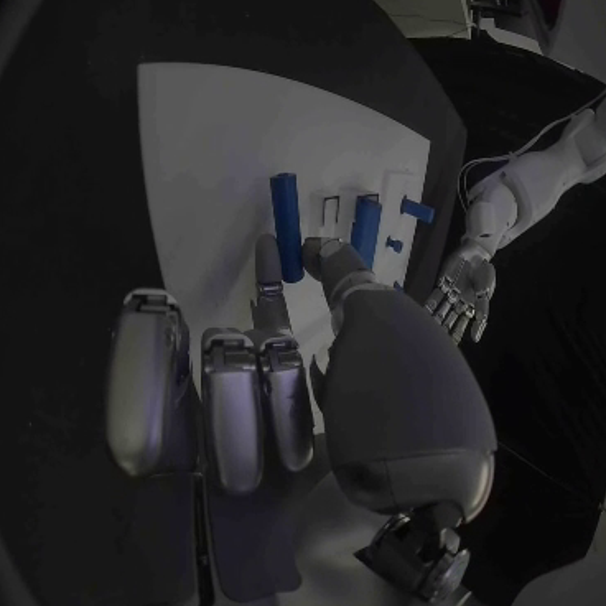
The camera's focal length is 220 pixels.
1. So how far is the surface at [358, 112] from the surface at [200, 247]?
17 centimetres
2. Hey, which is nearer the camera, the surface at [249, 124] or the surface at [160, 178]?
the surface at [160, 178]
3. I want to know how far the surface at [214, 251] is from the camera.
13 centimetres
4. Is the surface at [419, 237] nearer the camera than the surface at [223, 78], or is it the reverse?
the surface at [223, 78]
